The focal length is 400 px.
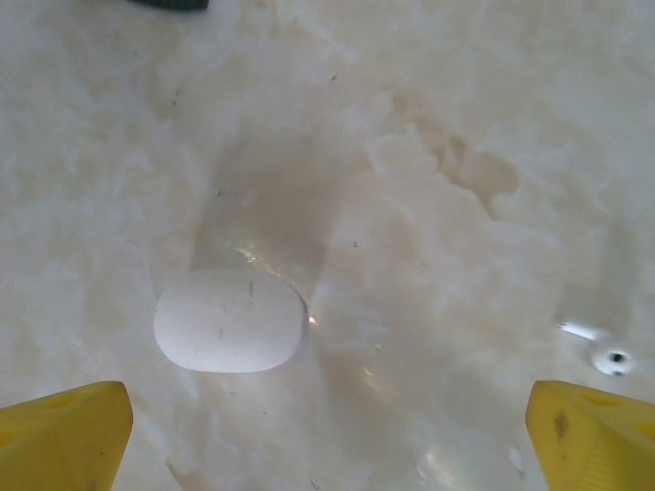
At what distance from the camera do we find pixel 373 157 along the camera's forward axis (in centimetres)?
19.8

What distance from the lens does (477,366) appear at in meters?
0.18

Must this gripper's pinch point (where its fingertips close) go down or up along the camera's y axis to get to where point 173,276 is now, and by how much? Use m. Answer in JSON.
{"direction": "up", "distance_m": 0.023}

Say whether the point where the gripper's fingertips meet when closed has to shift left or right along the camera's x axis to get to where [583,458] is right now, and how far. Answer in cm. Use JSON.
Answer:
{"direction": "right", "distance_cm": 4.8}

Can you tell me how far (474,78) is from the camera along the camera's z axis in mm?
207

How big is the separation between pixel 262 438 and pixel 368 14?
21.7cm

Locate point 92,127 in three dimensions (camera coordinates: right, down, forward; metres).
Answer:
(-0.119, -0.062, 0.201)

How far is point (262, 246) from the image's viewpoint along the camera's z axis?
0.19m

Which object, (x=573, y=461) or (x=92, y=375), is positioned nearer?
(x=573, y=461)

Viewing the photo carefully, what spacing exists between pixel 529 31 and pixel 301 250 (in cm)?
16.9

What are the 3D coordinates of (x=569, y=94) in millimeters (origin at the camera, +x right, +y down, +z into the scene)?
(124, -80, 204)

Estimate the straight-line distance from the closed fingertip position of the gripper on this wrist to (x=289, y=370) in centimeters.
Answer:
8.7

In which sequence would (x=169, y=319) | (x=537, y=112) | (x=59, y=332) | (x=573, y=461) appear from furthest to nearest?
(x=537, y=112), (x=59, y=332), (x=169, y=319), (x=573, y=461)

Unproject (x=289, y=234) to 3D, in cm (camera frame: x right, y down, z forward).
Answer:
(-1.8, -0.7, 18.9)

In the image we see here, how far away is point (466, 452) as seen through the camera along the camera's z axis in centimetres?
16.9

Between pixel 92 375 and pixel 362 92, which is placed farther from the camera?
pixel 362 92

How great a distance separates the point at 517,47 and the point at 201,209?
7.23 inches

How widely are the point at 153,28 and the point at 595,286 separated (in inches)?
10.14

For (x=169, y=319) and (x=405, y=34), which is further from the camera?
(x=405, y=34)

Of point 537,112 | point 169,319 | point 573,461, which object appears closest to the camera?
point 573,461

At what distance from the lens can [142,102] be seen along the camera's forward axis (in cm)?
20.4

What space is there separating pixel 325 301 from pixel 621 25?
0.21 m

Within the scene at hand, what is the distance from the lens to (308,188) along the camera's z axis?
19.4 centimetres

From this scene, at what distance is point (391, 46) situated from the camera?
0.21 metres

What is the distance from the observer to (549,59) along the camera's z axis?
20.9cm

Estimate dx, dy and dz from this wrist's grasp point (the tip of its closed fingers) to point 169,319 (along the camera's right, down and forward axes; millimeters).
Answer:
(-63, -8, 64)

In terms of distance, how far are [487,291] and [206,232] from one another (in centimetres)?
13.3
